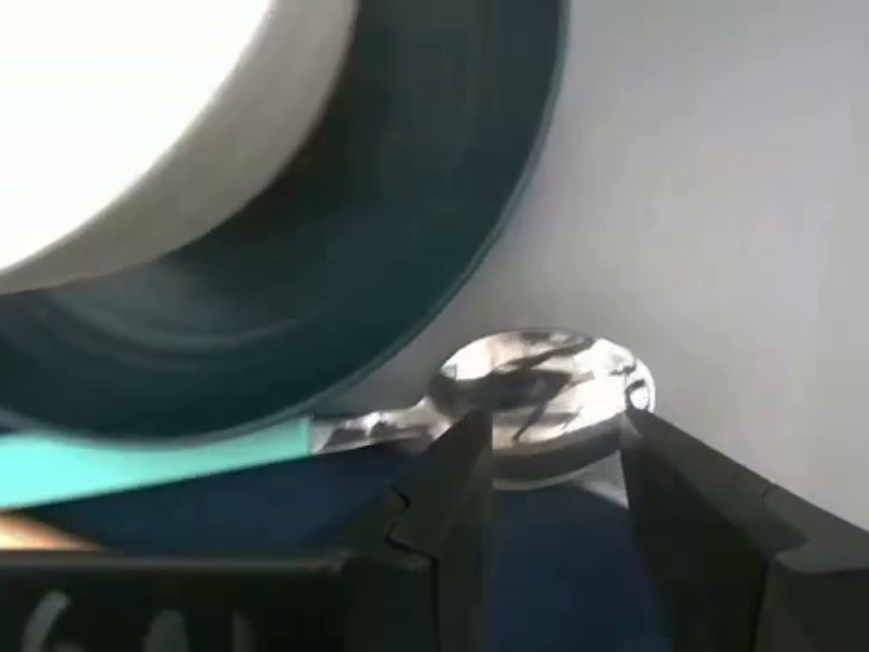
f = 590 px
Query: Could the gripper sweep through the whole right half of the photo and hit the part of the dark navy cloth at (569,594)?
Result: yes
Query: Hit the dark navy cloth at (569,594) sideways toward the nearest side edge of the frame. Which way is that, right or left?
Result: right
